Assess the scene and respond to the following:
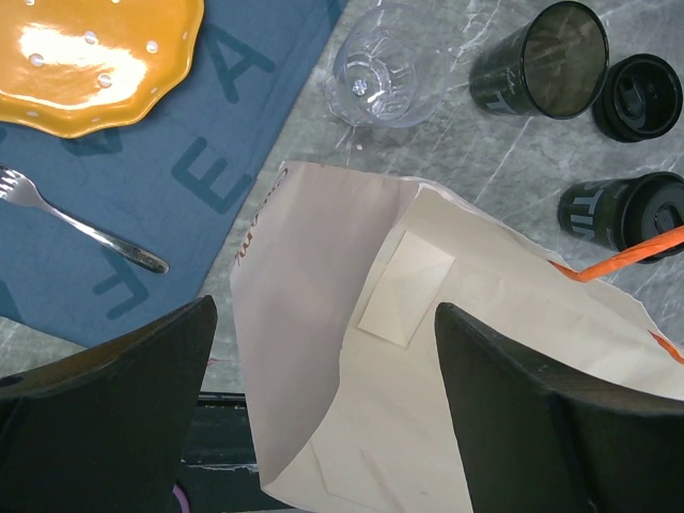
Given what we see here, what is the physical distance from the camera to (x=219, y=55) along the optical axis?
0.34 metres

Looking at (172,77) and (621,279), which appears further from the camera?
(621,279)

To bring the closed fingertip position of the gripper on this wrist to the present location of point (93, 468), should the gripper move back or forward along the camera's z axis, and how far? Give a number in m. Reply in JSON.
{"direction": "back", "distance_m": 0.072}

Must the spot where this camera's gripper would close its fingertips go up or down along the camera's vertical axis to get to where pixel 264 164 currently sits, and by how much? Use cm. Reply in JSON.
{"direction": "up", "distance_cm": 10.2}

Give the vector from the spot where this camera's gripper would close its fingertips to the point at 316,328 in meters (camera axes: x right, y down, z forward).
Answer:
(-0.003, 0.008, 0.005)

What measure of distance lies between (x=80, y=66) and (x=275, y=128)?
0.15 m

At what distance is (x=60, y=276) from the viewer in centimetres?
33.4

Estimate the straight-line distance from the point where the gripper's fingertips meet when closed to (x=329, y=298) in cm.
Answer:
0.6

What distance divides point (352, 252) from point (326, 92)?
0.27 m

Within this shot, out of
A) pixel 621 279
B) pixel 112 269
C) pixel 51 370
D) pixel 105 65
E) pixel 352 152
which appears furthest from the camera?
pixel 621 279

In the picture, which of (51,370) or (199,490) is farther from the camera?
(199,490)

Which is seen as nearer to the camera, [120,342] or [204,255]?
[120,342]

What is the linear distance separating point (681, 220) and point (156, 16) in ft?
1.62

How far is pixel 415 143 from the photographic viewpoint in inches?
16.14

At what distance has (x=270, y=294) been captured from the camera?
21.5 centimetres

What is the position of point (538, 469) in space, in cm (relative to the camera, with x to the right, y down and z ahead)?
(3.4, 3.7, 7.2)

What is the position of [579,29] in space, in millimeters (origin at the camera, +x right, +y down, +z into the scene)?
(200, -192, 346)

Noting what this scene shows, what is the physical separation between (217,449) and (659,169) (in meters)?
0.61

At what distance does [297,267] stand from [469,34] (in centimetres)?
33.5

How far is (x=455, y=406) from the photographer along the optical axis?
0.402 ft

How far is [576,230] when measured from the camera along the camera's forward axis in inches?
18.06

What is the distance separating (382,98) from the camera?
15.28 inches

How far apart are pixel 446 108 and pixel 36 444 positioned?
16.51 inches

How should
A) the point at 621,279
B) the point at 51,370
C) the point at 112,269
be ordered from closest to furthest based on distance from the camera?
the point at 51,370, the point at 112,269, the point at 621,279

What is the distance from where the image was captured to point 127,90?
0.32 meters

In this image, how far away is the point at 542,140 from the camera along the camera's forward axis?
0.45 meters

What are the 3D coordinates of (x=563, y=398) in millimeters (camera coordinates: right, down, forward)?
(36, 22, 67)
